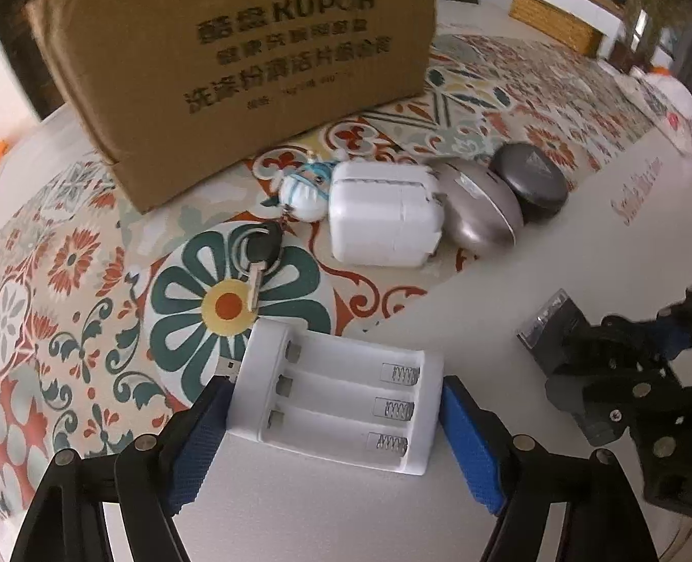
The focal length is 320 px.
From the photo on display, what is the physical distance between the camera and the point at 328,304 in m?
0.139

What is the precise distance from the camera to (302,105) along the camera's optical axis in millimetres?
170

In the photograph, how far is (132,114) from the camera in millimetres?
106

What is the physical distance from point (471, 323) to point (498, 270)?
0.036 m

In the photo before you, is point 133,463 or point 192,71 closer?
point 133,463

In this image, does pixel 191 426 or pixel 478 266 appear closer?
pixel 191 426

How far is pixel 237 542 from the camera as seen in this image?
0.291 feet

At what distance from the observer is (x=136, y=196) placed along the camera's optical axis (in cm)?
14.2

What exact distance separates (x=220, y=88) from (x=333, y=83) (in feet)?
0.239

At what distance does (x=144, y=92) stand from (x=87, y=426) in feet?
0.541

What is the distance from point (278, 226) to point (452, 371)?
103mm

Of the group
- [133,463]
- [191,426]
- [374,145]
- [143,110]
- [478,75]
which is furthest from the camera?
[478,75]

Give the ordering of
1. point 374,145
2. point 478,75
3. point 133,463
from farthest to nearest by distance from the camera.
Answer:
point 478,75, point 374,145, point 133,463

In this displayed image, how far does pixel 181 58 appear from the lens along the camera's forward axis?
0.101 meters

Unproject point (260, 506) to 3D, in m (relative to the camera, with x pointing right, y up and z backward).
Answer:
(-0.033, -0.089, -0.097)

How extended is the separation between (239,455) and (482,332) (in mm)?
119

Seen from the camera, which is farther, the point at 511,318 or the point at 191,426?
the point at 511,318

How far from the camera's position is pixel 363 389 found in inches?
4.39

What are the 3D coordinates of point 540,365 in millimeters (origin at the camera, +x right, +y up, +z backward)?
(84, -35, -113)

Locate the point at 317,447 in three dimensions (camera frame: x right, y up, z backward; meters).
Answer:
(-0.010, -0.060, -0.101)

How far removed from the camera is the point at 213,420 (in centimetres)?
8.8

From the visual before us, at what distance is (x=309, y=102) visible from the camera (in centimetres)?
17.1

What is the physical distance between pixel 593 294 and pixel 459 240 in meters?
0.097
